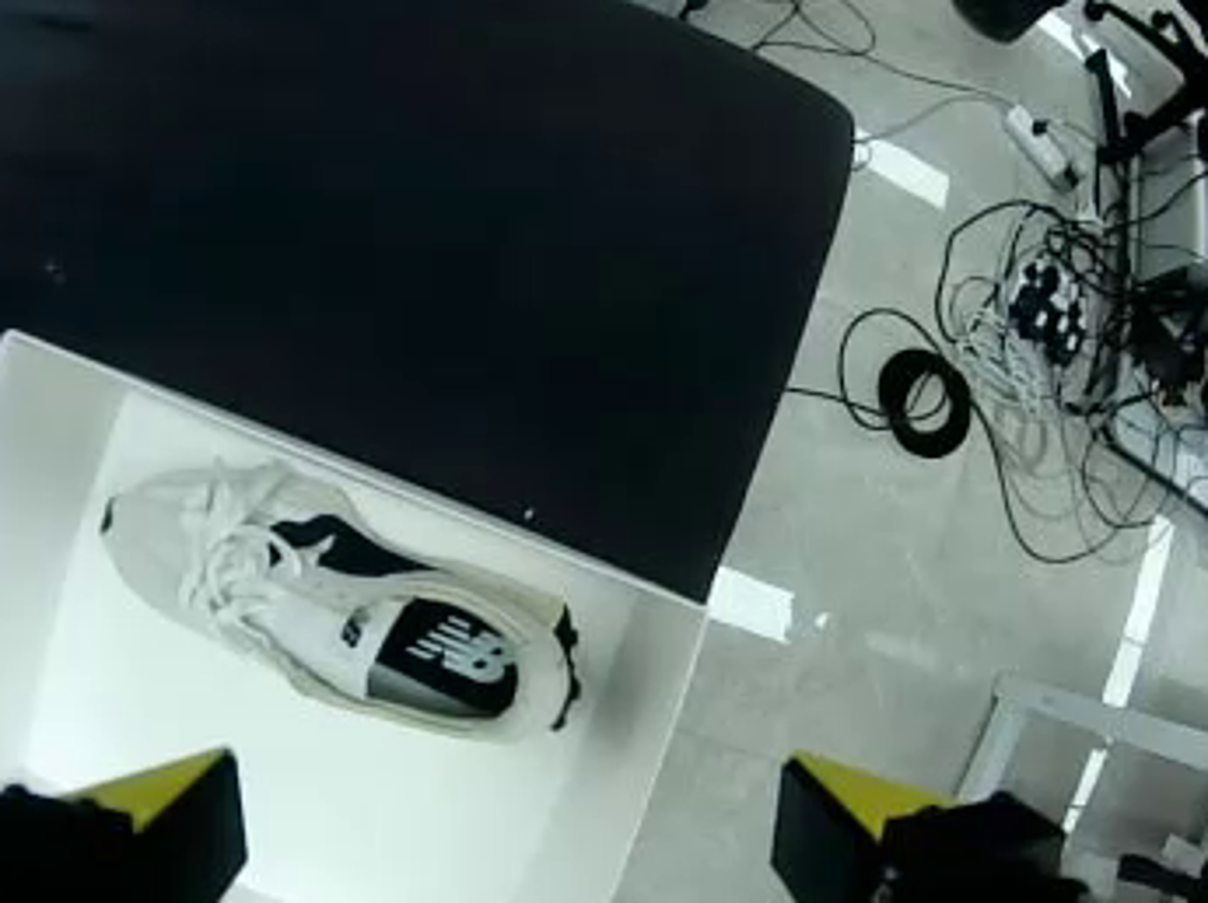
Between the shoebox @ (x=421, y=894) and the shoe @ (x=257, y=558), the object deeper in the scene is the shoebox.
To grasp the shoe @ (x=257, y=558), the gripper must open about 8.9 centimeters.
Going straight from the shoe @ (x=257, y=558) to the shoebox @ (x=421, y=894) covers 25.1 centimeters.
